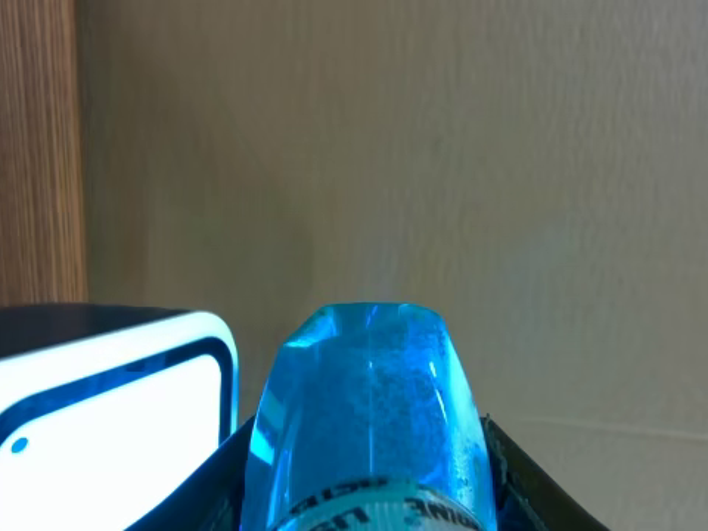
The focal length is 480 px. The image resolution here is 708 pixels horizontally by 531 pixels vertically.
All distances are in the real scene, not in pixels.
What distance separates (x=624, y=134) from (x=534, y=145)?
39 mm

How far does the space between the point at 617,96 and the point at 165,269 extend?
0.223m

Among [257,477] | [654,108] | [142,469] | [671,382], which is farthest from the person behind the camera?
[671,382]

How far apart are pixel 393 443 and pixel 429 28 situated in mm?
189

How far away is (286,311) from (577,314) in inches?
5.51

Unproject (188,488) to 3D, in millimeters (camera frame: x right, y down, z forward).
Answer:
(-22, 30, 65)

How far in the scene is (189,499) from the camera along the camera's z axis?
0.206 feet

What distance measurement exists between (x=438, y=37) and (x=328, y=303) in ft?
0.430

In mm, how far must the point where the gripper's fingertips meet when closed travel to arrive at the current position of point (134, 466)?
82

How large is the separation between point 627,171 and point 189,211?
0.203 m

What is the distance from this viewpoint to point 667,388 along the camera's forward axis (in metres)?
0.226

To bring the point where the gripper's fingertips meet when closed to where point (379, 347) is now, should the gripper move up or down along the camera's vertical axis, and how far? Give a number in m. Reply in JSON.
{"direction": "up", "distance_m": 0.020}

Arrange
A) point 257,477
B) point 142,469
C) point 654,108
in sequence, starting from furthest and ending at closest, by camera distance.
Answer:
point 654,108
point 142,469
point 257,477

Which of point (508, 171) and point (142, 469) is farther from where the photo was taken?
point (508, 171)

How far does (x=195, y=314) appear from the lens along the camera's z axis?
0.160 meters

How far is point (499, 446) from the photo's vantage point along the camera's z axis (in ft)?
0.253

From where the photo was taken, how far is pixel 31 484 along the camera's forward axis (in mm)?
109

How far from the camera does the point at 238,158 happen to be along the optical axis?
0.225m

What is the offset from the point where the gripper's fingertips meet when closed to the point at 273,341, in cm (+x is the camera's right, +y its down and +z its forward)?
(-4.4, 0.3, 14.7)

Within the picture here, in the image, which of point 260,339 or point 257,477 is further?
point 260,339

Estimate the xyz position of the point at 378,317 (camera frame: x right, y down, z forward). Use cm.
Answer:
(0.5, 1.1, 9.6)

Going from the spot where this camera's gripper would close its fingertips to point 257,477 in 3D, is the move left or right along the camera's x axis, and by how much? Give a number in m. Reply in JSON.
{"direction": "left", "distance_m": 0.019}

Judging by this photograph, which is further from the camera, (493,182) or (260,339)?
(260,339)

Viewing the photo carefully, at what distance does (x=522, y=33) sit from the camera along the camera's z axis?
203mm

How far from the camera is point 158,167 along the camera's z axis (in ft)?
0.749

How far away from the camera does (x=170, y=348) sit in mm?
147

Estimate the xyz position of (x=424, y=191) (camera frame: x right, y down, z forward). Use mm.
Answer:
(33, -34, 220)
